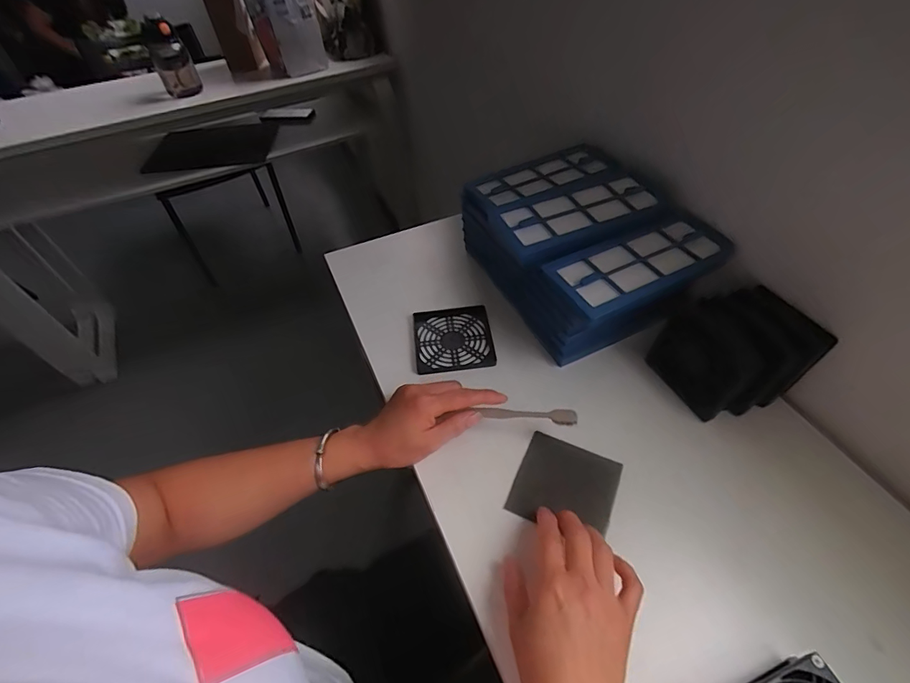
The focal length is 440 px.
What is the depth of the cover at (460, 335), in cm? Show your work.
Edges: (414, 344), (492, 335)
True size ~ 10.0 cm
Apparent size = sqrt((492 - 414)**2 + (344 - 335)**2) = 79 px
Depth = focal length * true size / apparent size = 440 * 10.0 / 79 = 55.7 cm
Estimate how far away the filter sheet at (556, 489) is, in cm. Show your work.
Edges: (516, 471), (612, 508)
True size ~ 10.1 cm
Apparent size = sqrt((612 - 516)**2 + (508 - 471)**2) = 103 px
Depth = focal length * true size / apparent size = 440 * 10.1 / 103 = 43.1 cm
